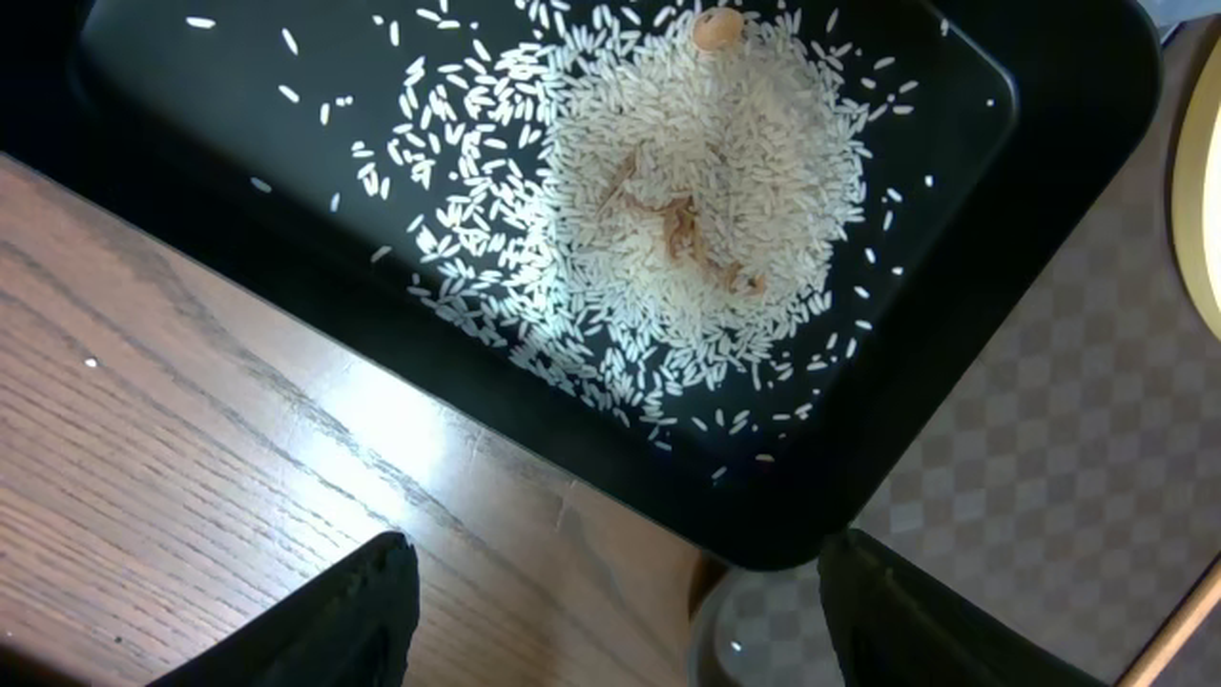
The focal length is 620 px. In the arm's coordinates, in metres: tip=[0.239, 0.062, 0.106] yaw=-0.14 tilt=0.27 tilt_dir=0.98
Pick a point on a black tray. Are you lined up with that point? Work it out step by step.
Black tray: pixel (1075, 50)
Going straight down, the gripper lands at: (571, 374)
Offset right in the image ≈ 0.144 m
Offset up in the image ≈ 0.100 m
Image right, in the arm's axes = (cos(yaw), sin(yaw)) = (cos(-0.14), sin(-0.14)) = (0.990, -0.140)
Image up, in the arm's axes = (-sin(yaw), cos(yaw)) = (0.140, 0.990)
Move = offset right × image right + offset up × image up = 0.144 × (0.990, -0.140) + 0.100 × (0.140, 0.990) = (0.157, 0.079) m
Goal = tip + move = (0.239, 0.062) + (0.157, 0.079) = (0.396, 0.141) m
Distance to move = √(0.157² + 0.079²) = 0.176 m
Lined up (within 0.02 m)? 0.176 ≥ 0.02, so no
